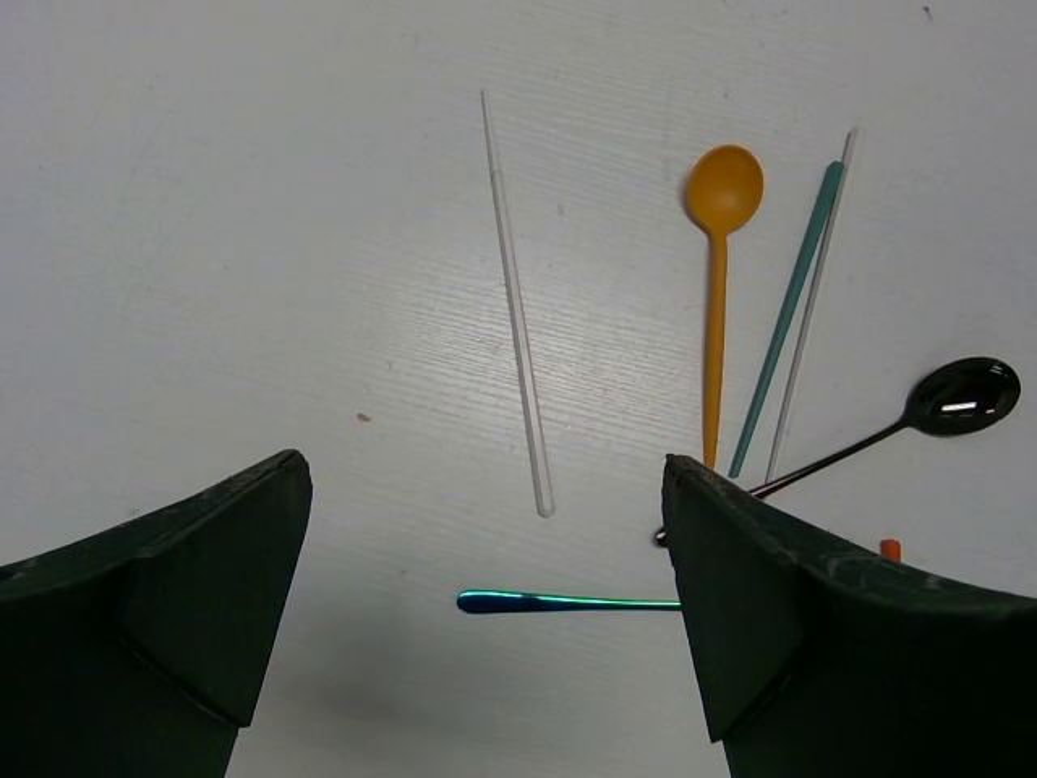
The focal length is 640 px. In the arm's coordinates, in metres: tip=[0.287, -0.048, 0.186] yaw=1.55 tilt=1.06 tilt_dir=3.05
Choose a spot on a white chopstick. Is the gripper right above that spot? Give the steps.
White chopstick: at (530, 406)
Spot straight below the gripper: (459, 486)
Offset right in the image ≈ 0.036 m
Offset up in the image ≈ 0.041 m
Image right, in the arm's axes = (cos(yaw), sin(yaw)) = (cos(1.55), sin(1.55)) = (0.021, 1.000)
Image up, in the arm's axes = (-sin(yaw), cos(yaw)) = (-1.000, 0.021)
Move = offset right · image right + offset up · image up = 0.036 · (0.021, 1.000) + 0.041 · (-1.000, 0.021) = (-0.040, 0.037) m
Goal = tip + move = (0.287, -0.048) + (-0.040, 0.037) = (0.247, -0.011) m
Distance to move = √((-0.040)² + 0.037²) = 0.054 m
Lined up (within 0.02 m)? 0.054 ≥ 0.02, so no
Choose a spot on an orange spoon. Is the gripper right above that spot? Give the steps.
Orange spoon: at (725, 185)
Spot straight below the gripper: (459, 486)
Offset right in the image ≈ 0.140 m
Offset up in the image ≈ 0.160 m
Image right, in the arm's axes = (cos(yaw), sin(yaw)) = (cos(1.55), sin(1.55)) = (0.021, 1.000)
Image up, in the arm's axes = (-sin(yaw), cos(yaw)) = (-1.000, 0.021)
Move = offset right · image right + offset up · image up = 0.140 · (0.021, 1.000) + 0.160 · (-1.000, 0.021) = (-0.157, 0.143) m
Goal = tip + move = (0.287, -0.048) + (-0.157, 0.143) = (0.130, 0.095) m
Distance to move = √((-0.157)² + 0.143²) = 0.212 m
Lined up (within 0.02 m)? 0.212 ≥ 0.02, so no
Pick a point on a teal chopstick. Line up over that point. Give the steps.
Teal chopstick: at (827, 198)
Spot straight below the gripper: (459, 486)
Offset right in the image ≈ 0.205 m
Offset up in the image ≈ 0.160 m
Image right, in the arm's axes = (cos(yaw), sin(yaw)) = (cos(1.55), sin(1.55)) = (0.021, 1.000)
Image up, in the arm's axes = (-sin(yaw), cos(yaw)) = (-1.000, 0.021)
Move = offset right · image right + offset up · image up = 0.205 · (0.021, 1.000) + 0.160 · (-1.000, 0.021) = (-0.156, 0.208) m
Goal = tip + move = (0.287, -0.048) + (-0.156, 0.208) = (0.131, 0.160) m
Distance to move = √((-0.156)² + 0.208²) = 0.260 m
Lined up to begin with (within 0.02 m)? 0.260 ≥ 0.02, so no
